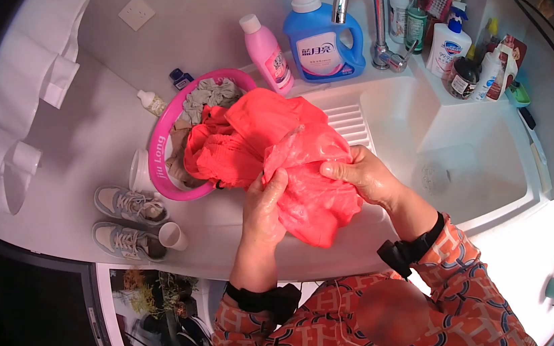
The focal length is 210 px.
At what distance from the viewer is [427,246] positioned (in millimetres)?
218

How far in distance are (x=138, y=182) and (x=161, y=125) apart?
179mm

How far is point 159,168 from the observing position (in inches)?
19.37

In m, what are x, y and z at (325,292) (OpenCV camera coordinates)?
(0.082, 0.211, 0.310)

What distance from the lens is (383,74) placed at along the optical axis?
0.476 metres

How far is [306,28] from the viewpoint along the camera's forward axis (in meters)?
0.354

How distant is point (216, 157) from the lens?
347mm

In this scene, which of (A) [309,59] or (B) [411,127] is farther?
(B) [411,127]

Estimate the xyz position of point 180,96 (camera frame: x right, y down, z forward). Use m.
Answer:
(-0.292, -0.227, 0.543)

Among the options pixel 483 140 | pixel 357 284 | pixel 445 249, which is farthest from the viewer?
pixel 483 140

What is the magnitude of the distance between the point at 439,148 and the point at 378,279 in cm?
44.9

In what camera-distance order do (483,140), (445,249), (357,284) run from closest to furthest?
(445,249)
(357,284)
(483,140)

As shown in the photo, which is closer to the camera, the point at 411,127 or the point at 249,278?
the point at 249,278

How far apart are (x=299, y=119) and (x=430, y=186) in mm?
434

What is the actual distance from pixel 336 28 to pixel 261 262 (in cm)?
45.5

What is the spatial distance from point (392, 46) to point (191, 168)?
0.633 meters

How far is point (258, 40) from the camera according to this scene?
0.377m

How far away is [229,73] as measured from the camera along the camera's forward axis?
477 millimetres

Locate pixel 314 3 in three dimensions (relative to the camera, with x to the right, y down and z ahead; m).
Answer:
(0.070, -0.337, 0.301)

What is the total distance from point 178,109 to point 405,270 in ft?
2.232

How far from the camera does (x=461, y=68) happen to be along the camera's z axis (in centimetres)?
24.3

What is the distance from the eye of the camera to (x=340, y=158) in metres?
0.257

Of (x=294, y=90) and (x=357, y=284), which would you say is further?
(x=294, y=90)
